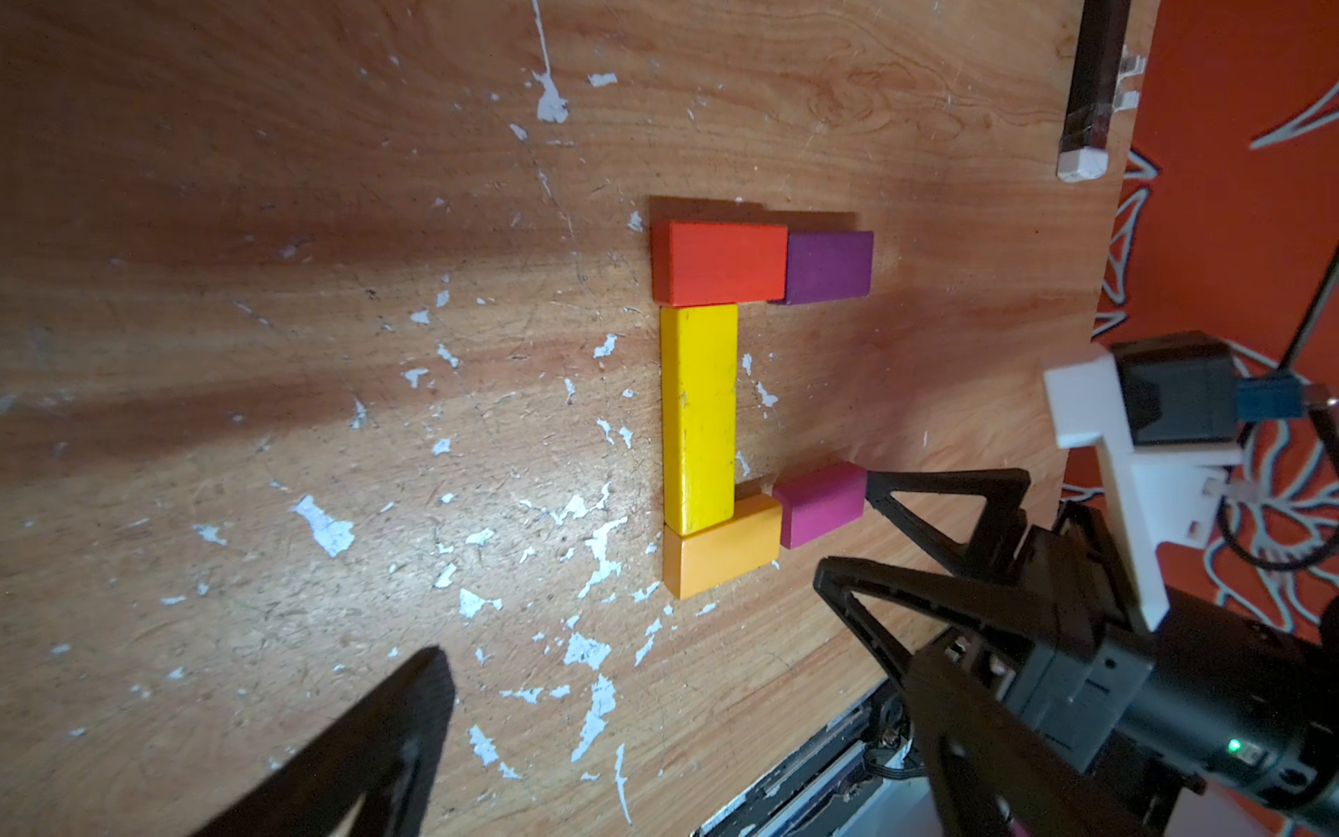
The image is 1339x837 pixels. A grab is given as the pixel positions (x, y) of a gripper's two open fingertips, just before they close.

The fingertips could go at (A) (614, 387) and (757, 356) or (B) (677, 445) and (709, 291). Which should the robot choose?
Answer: A

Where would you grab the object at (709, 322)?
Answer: [[628, 428], [748, 390]]

